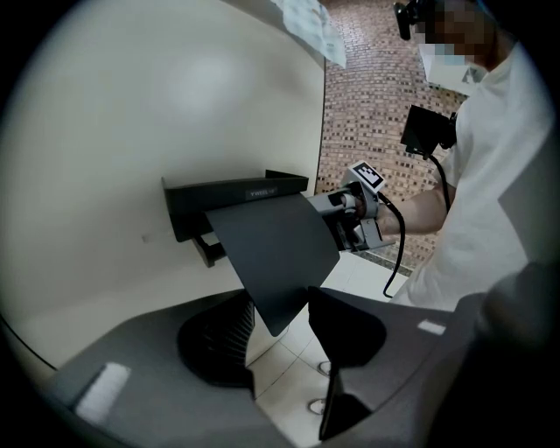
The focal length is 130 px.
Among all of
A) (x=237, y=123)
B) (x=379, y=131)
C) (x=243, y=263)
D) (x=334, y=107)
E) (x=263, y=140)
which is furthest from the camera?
(x=334, y=107)

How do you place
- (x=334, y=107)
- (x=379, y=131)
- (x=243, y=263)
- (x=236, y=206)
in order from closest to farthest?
(x=243, y=263) → (x=236, y=206) → (x=379, y=131) → (x=334, y=107)

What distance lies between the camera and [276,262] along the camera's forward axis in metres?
0.101

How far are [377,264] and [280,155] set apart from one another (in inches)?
74.41

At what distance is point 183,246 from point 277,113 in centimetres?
29.8

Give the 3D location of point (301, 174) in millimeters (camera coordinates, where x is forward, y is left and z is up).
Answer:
(338, -61, 129)

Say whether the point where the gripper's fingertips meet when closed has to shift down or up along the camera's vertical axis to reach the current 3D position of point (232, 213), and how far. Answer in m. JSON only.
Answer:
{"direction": "up", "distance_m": 0.060}

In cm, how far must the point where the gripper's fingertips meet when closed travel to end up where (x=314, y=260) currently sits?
3.2

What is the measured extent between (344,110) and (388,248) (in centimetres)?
197.1

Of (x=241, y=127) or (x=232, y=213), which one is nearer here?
(x=232, y=213)

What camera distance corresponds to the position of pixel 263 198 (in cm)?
12.8

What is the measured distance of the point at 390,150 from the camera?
1.165m

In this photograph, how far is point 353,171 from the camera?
0.204m

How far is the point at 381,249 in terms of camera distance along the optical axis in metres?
1.492

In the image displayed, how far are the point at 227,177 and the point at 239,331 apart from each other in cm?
20.1

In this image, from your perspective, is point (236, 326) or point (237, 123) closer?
point (236, 326)

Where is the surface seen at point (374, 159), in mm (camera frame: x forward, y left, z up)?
(1327, -1194, 780)

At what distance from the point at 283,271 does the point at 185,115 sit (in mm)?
218

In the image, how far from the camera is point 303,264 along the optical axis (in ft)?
0.358

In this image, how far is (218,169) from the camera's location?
0.597ft

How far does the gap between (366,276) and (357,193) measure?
1.574m

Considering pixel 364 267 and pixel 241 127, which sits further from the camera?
pixel 364 267

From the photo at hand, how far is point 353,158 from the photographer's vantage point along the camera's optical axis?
1.520m

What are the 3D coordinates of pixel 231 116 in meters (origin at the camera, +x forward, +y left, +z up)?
(0.164, 0.073, 0.163)

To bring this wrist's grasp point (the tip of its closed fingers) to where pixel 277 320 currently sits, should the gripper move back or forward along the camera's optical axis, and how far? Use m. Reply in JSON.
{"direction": "back", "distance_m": 0.026}

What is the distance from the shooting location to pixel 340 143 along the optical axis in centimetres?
157.3

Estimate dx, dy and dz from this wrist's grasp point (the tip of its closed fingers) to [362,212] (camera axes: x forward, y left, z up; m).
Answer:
(0.083, -0.129, 0.070)
